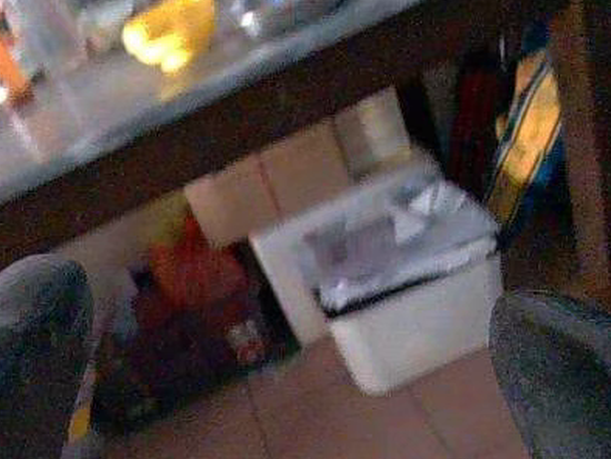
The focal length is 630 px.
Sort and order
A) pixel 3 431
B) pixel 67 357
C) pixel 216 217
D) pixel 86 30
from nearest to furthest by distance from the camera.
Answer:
pixel 3 431, pixel 67 357, pixel 86 30, pixel 216 217

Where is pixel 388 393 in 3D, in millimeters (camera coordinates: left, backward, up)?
(-152, -1181, -307)

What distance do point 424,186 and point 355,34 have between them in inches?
22.86

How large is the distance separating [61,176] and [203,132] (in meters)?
0.143

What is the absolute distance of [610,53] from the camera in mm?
736

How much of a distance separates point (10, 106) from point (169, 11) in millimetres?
333

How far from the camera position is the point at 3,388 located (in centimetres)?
6.5

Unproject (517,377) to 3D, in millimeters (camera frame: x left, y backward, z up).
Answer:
(-31, -96, -22)

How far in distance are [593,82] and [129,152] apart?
0.521 metres

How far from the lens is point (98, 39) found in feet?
3.099

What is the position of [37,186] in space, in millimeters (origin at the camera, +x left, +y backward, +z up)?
(253, -580, 40)

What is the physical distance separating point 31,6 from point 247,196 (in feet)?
1.550

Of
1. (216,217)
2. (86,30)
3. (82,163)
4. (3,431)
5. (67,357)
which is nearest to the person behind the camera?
(3,431)

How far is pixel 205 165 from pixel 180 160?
2.8 cm

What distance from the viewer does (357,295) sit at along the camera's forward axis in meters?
1.034

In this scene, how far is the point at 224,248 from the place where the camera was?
1243 millimetres

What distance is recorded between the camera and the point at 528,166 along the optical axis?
3.636 ft

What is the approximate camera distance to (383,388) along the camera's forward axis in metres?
1.177

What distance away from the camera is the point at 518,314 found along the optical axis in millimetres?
98

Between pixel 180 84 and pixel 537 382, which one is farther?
pixel 180 84

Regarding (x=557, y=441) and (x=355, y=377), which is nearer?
(x=557, y=441)

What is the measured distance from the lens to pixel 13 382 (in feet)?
0.222

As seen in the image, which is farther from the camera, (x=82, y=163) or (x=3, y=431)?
(x=82, y=163)
